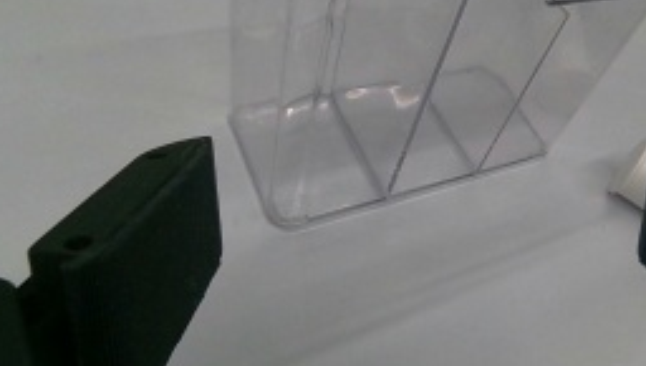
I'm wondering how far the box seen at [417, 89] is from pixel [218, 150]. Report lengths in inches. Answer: About 3.3 in.
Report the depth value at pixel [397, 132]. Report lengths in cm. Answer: About 16.8 cm.
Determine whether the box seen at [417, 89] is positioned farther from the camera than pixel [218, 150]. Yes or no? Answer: No.
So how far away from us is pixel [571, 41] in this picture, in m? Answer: About 0.161 m.
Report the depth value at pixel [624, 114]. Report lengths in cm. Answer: About 25.2 cm.
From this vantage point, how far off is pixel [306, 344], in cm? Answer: About 16.8 cm.
